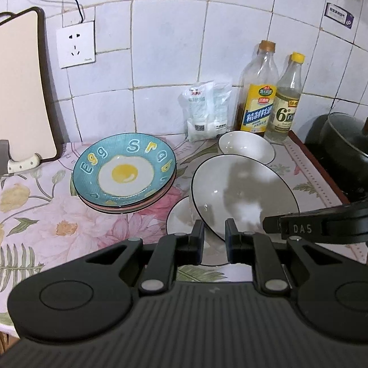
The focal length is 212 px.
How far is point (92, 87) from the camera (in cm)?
38.8
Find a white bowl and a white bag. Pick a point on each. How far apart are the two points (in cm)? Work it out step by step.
White bowl: at (245, 147), depth ~ 47.2 cm
White bag: at (206, 110), depth ~ 46.8 cm
Gap across the image ~ 12.3 cm
Depth gap = 47.2 - 46.8 = 0.4 cm
Straight-line distance = sqrt(gap across the image**2 + depth gap**2) = sqrt(12.3**2 + 0.4**2) = 12.3 cm
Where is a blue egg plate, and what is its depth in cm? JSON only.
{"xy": [124, 169], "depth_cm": 38.6}
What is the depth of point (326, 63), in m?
0.48
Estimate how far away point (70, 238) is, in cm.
28.6
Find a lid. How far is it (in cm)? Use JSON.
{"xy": [357, 147], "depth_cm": 41.9}
